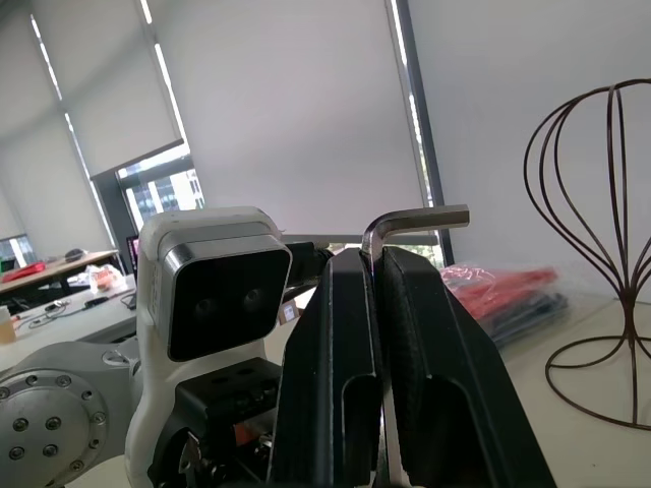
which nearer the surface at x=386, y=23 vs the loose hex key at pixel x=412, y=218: the loose hex key at pixel x=412, y=218
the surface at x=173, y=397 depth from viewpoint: 14.6 centimeters
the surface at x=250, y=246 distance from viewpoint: 13.4 centimeters
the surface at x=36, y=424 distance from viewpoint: 17.2 centimeters
